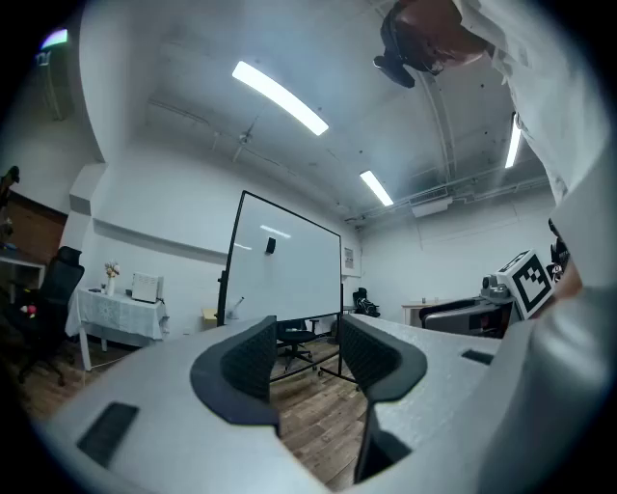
Looking at this photo, what's the depth of point x=416, y=240?
1: 869 cm 2: 344 cm 3: 1381 cm 4: 547 cm
2

Looking at this photo, what's the depth of the whiteboard at x=284, y=262?
1: 112 cm 2: 541 cm 3: 246 cm
1

Looking at this photo, what's the depth of point x=178, y=247?
1: 87 cm 2: 280 cm 3: 156 cm
3

Looking at this photo, what's the depth of point x=181, y=280?
1: 245 cm 2: 152 cm 3: 394 cm 4: 636 cm
2

Looking at this photo, what's the depth of point x=286, y=154?
1: 240 cm 2: 118 cm
1

Looking at this photo, what's the depth of point x=297, y=380?
1: 30 cm 2: 131 cm 3: 14 cm 4: 63 cm
2

what depth is point x=367, y=187 at
1: 186 cm 2: 323 cm 3: 62 cm 4: 107 cm
2

